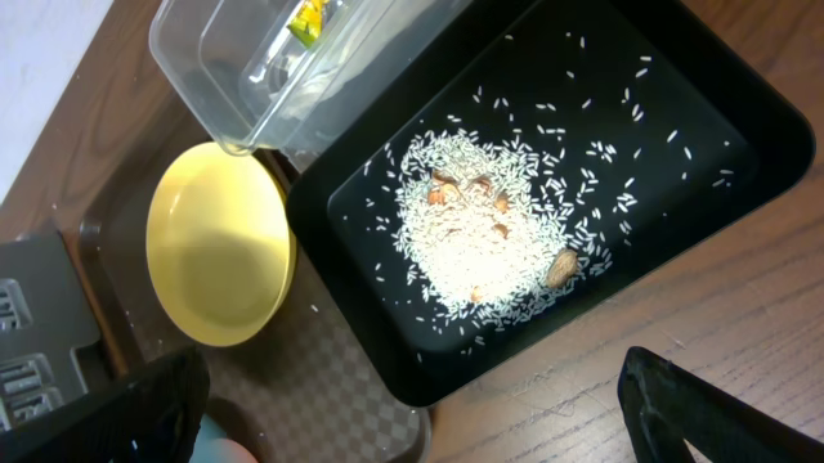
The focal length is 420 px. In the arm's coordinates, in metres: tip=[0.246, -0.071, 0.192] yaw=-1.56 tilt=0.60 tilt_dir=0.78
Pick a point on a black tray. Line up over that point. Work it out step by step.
Black tray: pixel (505, 50)
Spot straight below the gripper: (539, 279)
Offset right in the picture: about -0.023 m
Offset up in the picture: about 0.156 m
Picture right, in the arm's axes = (cos(yaw), sin(yaw)) = (cos(-1.56), sin(-1.56)) = (0.011, -1.000)
Picture up, in the arm's axes = (-sin(yaw), cos(yaw)) = (1.000, 0.011)
Move = offset right * picture right + offset up * picture up = -0.023 * (0.011, -1.000) + 0.156 * (1.000, 0.011) = (0.156, 0.025) m
New position = tip + move = (0.246, -0.071) + (0.156, 0.025) = (0.402, -0.046) m
Distance to move = sqrt(0.156^2 + 0.025^2) = 0.158 m
Lined up before the move (within 0.02 m)? 0.158 >= 0.02, so no
